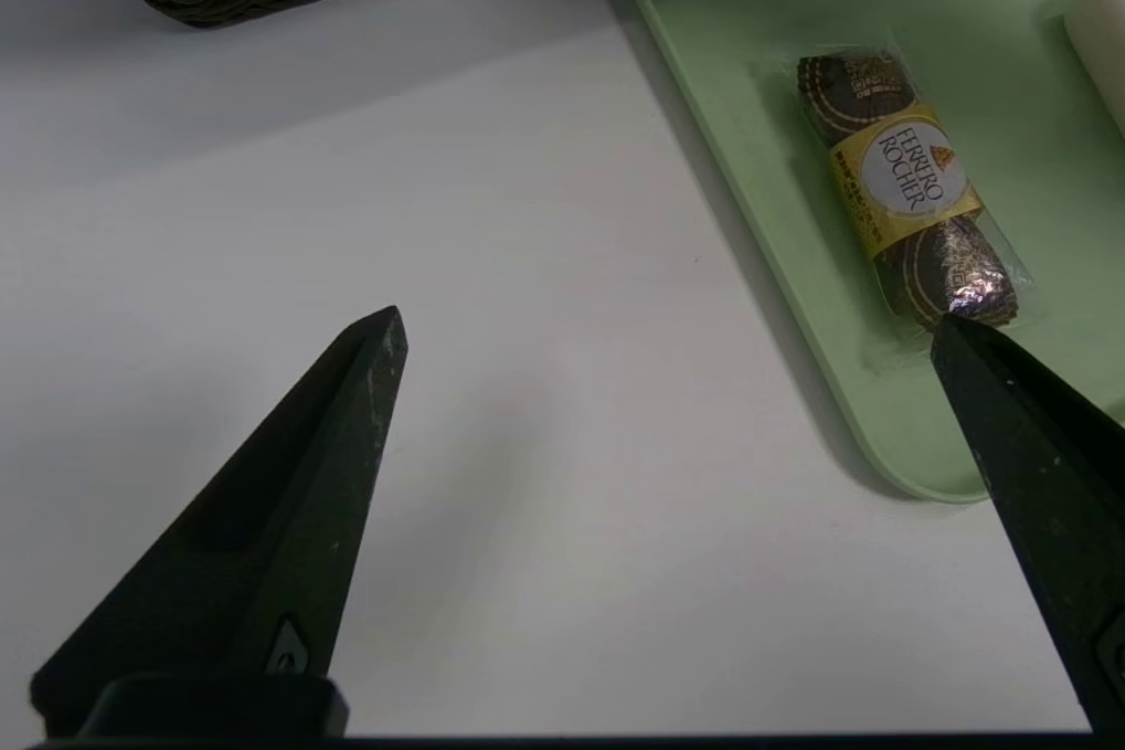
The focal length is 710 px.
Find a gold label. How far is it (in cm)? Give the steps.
Position in the image: (900, 173)
Endpoints: (874, 124), (925, 229)
Size in pixels = sqrt((925 - 874)**2 + (229 - 124)**2) = 117 px
Physical size ~ 4.2 cm
Distance from the camera = focal length * physical size / size in pixels = 710 * 4.2 / 117 = 25.5 cm
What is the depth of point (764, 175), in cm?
27.4
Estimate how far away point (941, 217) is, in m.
0.239
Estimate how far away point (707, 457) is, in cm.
24.6
